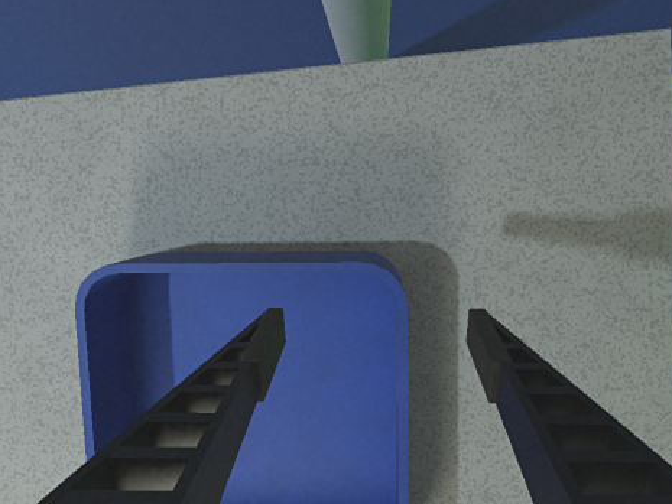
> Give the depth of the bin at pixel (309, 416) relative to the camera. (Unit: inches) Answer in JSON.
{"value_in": 14.0}
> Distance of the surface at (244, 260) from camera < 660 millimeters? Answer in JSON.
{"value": true}
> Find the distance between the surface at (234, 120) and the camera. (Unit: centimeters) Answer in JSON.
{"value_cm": 32.7}
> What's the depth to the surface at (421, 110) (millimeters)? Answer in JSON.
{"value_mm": 309}
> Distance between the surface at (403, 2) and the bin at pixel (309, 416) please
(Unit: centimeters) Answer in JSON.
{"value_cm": 97.4}
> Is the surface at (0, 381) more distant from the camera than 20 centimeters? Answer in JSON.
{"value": true}
